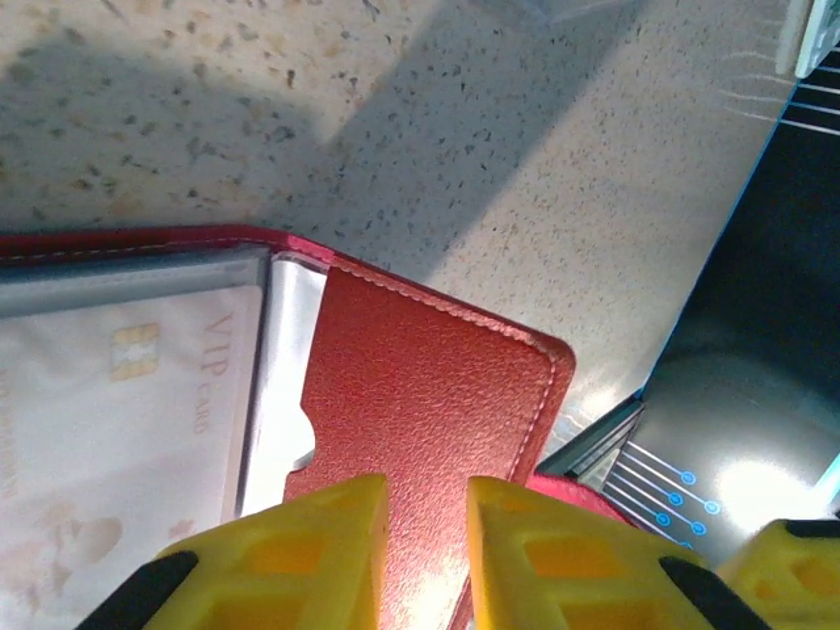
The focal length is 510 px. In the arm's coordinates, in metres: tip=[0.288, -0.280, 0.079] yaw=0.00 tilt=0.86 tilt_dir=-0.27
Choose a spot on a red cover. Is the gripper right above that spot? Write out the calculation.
Red cover: pixel (429, 393)
Spot straight below the gripper: (249, 355)
Offset right in the picture ≈ 0.018 m
Offset up in the picture ≈ 0.003 m
Picture right, in the arm's axes = (cos(yaw), sin(yaw)) = (cos(0.00), sin(0.00)) = (1.000, 0.000)
Picture up, in the arm's axes = (-sin(yaw), cos(yaw)) = (0.000, 1.000)
Move = offset right × picture right + offset up × picture up = 0.018 × (1.000, 0.000) + 0.003 × (0.000, 1.000) = (0.018, 0.003) m
New position = tip + move = (0.288, -0.280) + (0.018, 0.003) = (0.306, -0.277) m
Length of the move = √(0.018² + 0.003²) = 0.018 m
Lined up (within 0.02 m)? 0.018 < 0.02, so yes
